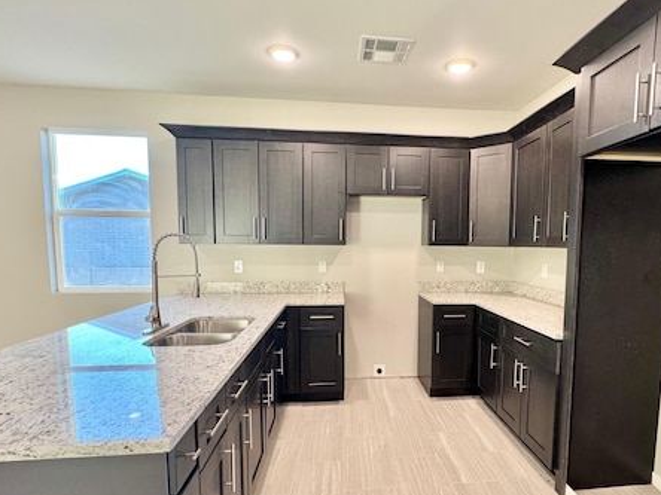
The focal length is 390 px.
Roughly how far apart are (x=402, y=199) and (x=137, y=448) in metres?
3.30

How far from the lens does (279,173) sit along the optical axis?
3.64 metres

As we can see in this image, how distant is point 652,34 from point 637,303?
133 cm

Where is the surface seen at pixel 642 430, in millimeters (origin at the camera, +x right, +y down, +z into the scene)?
(1821, 1068, 1922)

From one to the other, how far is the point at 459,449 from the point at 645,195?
1982 millimetres

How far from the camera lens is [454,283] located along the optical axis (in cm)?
388

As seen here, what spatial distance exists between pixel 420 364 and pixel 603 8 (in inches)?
123

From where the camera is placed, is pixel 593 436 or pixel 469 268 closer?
pixel 593 436

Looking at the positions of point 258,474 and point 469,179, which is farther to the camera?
point 469,179

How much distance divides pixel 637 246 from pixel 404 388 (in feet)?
7.98

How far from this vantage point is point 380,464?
7.78 ft

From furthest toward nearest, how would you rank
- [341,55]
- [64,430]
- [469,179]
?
[469,179]
[341,55]
[64,430]

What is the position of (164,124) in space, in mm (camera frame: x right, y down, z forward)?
(-1362, -1024, 3626)

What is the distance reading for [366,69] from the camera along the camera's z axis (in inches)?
123

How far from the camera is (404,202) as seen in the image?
154 inches

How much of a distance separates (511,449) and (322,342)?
1724 mm

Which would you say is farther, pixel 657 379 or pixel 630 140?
pixel 657 379

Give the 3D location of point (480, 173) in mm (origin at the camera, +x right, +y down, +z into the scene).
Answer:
(1419, -686, 3499)

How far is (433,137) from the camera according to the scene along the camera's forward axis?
357cm

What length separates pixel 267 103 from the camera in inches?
156

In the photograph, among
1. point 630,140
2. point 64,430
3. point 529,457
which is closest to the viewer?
point 64,430

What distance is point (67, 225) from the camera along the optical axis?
4.07 meters

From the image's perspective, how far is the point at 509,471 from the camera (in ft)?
7.17
